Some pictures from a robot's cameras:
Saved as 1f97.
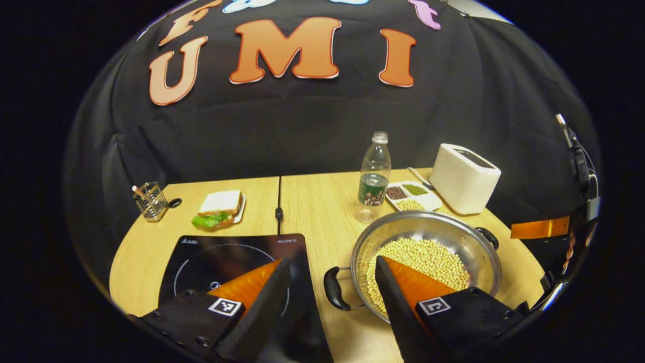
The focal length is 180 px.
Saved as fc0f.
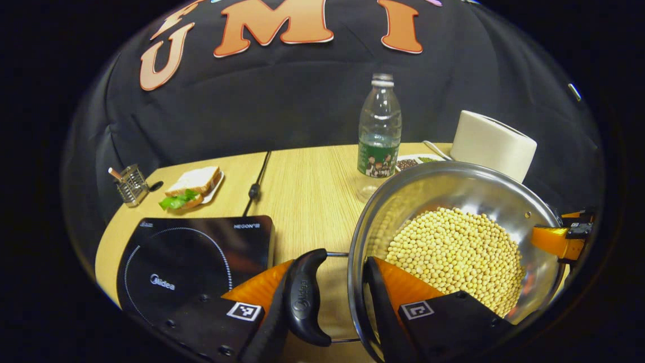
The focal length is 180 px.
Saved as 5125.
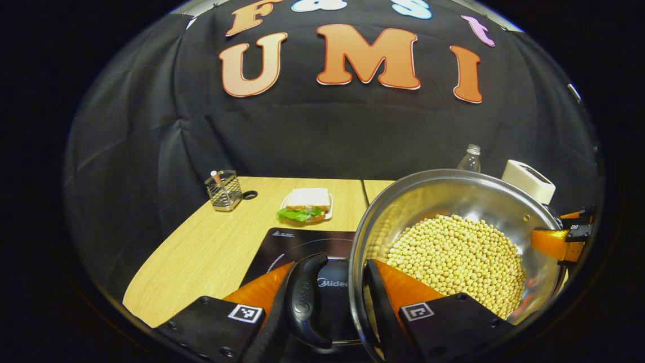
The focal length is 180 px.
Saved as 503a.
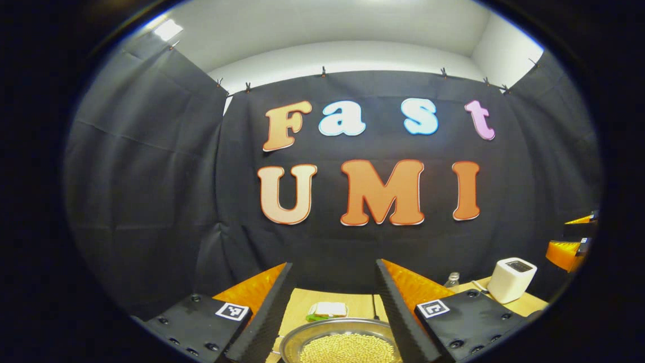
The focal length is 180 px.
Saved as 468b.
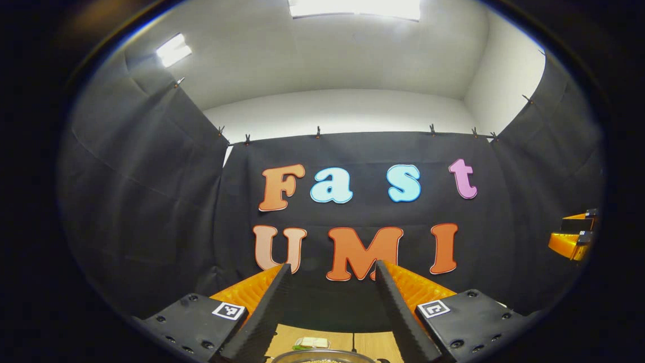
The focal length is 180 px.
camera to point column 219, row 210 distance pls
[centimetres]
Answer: 99.4
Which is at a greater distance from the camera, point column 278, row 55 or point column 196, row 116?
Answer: point column 278, row 55
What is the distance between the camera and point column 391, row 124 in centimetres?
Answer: 217.6
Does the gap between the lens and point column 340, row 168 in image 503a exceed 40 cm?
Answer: Yes
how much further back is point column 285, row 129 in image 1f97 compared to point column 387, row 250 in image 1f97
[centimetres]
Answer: 30.6
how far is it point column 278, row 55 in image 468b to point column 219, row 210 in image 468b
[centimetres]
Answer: 227.7
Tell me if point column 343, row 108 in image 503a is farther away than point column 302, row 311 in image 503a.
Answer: Yes
